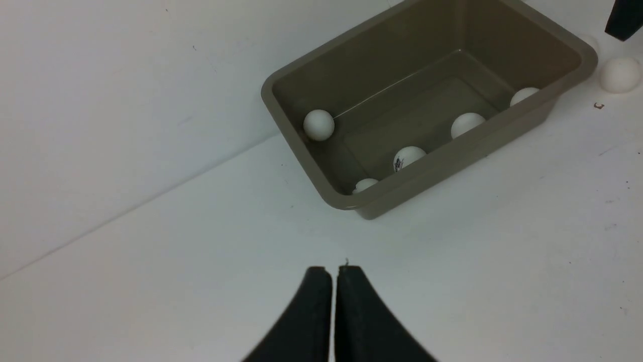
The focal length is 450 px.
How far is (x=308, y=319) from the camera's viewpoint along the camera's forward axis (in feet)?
0.29

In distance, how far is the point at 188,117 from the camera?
0.54 metres

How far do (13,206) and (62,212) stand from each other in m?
0.05

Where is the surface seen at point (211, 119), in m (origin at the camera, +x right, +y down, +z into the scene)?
(-0.138, -0.083, 0.559)

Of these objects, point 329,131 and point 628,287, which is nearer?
point 628,287

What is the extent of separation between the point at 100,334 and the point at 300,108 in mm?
347

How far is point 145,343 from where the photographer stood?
48.6 cm

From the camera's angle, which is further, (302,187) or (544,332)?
(302,187)

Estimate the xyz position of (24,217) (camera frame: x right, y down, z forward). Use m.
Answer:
(-0.355, 0.037, 0.540)

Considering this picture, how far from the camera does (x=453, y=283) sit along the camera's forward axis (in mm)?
445

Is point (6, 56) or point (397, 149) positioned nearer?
point (6, 56)

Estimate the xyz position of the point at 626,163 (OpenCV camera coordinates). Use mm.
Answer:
(316, -25, 476)

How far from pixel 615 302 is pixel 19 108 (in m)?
0.59

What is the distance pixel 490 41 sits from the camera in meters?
0.57

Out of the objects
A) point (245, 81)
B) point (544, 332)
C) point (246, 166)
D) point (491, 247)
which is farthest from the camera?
point (246, 166)

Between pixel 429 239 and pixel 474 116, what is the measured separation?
0.482 feet

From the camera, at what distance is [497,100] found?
0.56 metres

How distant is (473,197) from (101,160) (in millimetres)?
426

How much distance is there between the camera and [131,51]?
46.0 cm

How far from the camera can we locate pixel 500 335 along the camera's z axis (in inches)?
16.10

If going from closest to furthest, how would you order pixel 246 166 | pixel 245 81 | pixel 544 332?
pixel 544 332, pixel 245 81, pixel 246 166

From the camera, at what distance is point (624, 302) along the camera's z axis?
0.40 metres

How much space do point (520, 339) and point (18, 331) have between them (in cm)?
54.9
